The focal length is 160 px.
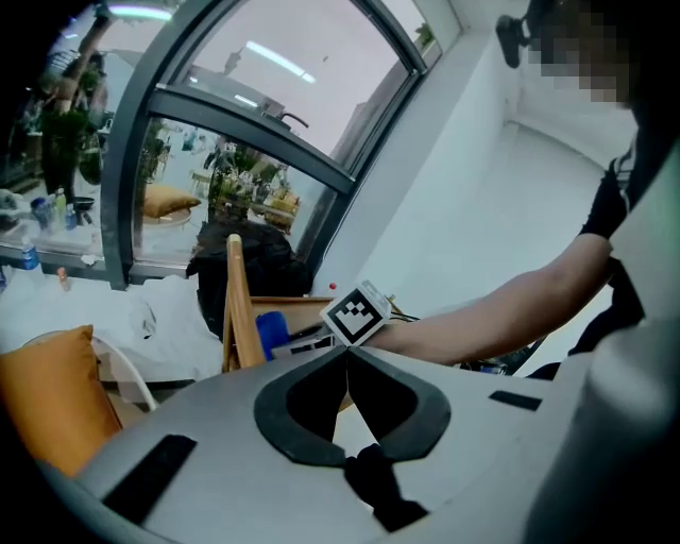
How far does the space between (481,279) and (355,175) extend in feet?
3.965

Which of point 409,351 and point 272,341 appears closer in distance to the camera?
point 409,351

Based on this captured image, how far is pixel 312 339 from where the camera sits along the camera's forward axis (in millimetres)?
211

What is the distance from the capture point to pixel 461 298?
1.135 meters

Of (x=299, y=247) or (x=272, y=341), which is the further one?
(x=299, y=247)

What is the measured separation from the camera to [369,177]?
2.266 feet

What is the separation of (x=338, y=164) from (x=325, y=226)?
324 mm

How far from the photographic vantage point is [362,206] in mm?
709

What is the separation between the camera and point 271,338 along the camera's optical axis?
23.2cm

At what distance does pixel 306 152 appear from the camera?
1.721ft

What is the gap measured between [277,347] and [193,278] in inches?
22.47

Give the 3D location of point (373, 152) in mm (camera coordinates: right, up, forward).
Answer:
(145, 559, 653)

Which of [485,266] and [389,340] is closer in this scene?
[389,340]

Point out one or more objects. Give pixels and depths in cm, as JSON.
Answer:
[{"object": "blue cloth", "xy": [271, 333], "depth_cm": 23.5}]

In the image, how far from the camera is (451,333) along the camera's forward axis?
16.6cm

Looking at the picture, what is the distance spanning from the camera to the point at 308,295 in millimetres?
923

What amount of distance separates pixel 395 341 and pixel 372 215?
595 millimetres

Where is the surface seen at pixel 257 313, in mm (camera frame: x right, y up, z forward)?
(-196, -101, 337)
